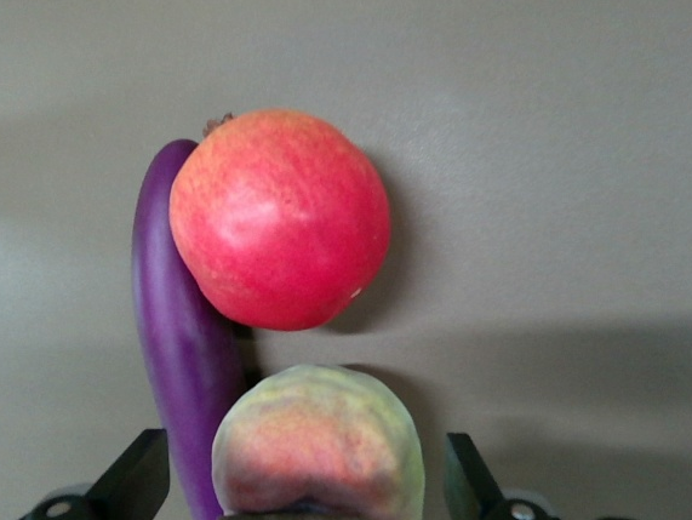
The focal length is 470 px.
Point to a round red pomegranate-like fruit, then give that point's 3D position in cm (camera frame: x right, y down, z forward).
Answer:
[280,218], at (-2.0, -1.2, 14.3)

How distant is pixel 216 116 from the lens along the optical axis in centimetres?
22.9

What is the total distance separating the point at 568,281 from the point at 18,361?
295 mm

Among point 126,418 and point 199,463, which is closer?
point 199,463

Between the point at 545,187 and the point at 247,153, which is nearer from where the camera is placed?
the point at 247,153

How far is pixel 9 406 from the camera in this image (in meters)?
0.27

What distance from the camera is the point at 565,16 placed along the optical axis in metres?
0.18

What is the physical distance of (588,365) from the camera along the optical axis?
0.18 meters

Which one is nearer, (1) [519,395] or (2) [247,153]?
(2) [247,153]

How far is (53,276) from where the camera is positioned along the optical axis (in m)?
0.26

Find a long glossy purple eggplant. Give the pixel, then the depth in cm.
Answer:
[181,343], 17.9 cm

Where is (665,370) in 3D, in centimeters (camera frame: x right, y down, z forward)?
(11.6, 4.0, 16.9)

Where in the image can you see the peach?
(314, 446)

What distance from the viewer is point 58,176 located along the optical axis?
26.0 centimetres

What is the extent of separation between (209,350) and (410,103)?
131 mm

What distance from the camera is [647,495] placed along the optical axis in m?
0.17

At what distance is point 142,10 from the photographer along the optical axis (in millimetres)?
244

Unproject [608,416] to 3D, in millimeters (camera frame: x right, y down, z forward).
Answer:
(99, 59, 174)

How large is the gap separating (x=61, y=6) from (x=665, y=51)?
29.6 centimetres

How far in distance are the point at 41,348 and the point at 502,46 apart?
0.925 ft
